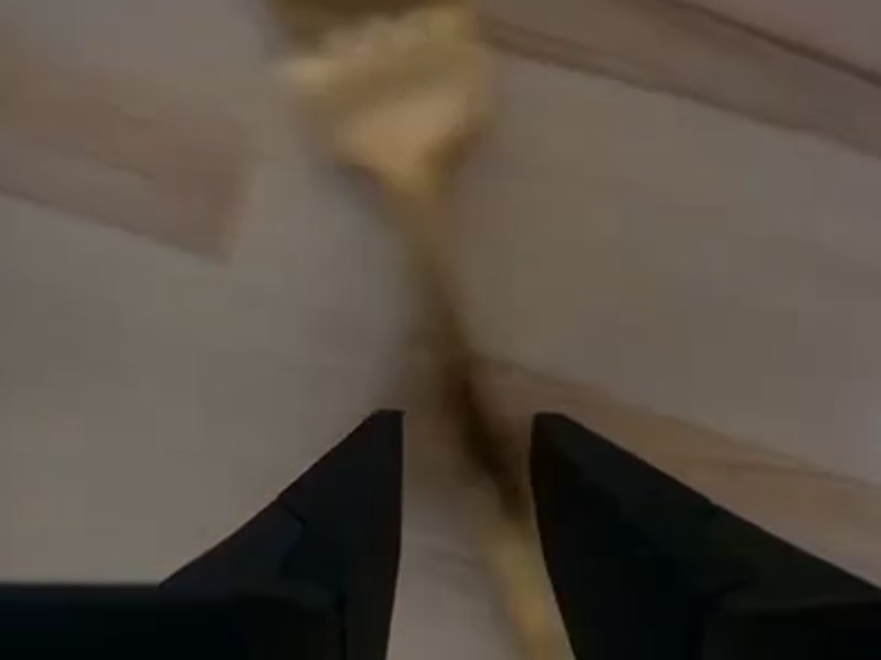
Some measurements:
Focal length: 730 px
**where's the slim gold utensil at <407, 119> from the tool tip, lateral vertical and depth
In centimetres, please. Tell me briefly.**
1.1 centimeters to the left, 4.7 centimeters up and 1.4 centimeters forward.

